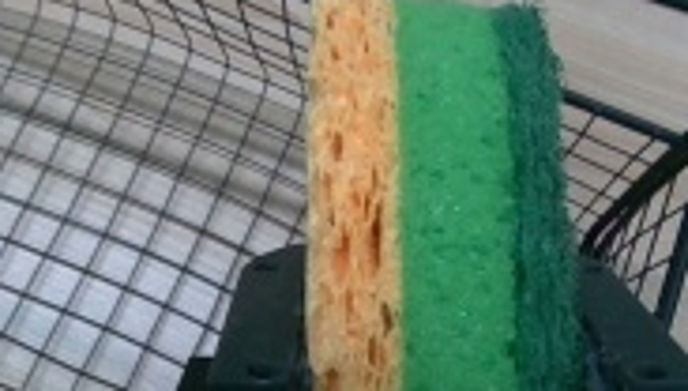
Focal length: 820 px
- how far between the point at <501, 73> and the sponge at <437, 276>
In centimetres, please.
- 2.4 cm
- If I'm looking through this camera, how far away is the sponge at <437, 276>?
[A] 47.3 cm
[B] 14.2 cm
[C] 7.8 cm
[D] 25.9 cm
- C
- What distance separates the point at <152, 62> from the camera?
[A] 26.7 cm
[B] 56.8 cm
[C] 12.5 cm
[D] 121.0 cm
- A
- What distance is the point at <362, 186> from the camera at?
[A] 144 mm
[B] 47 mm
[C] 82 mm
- C
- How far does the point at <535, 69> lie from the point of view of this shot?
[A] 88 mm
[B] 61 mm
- A
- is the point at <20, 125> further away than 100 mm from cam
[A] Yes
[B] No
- A
